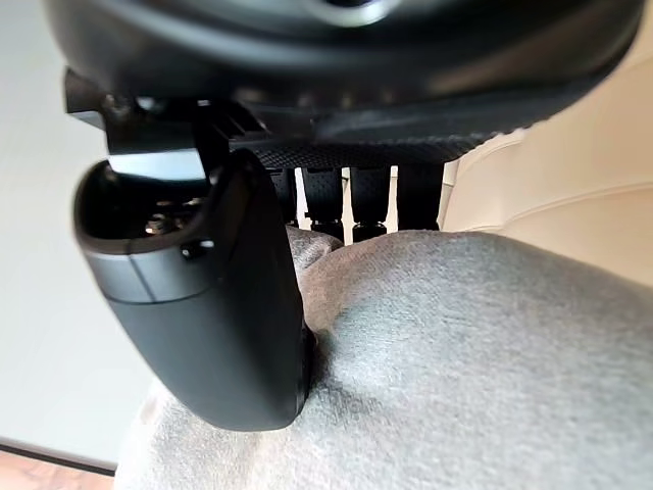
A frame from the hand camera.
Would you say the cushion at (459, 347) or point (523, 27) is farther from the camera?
The cushion at (459, 347) is deeper.

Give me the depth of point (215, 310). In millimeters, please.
Looks like 53 mm.

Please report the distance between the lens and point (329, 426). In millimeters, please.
About 81 mm.

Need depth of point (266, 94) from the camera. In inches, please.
Estimated at 2.0 in.

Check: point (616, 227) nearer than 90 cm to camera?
yes

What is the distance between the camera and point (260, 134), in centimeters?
I'd say 6.9 cm.

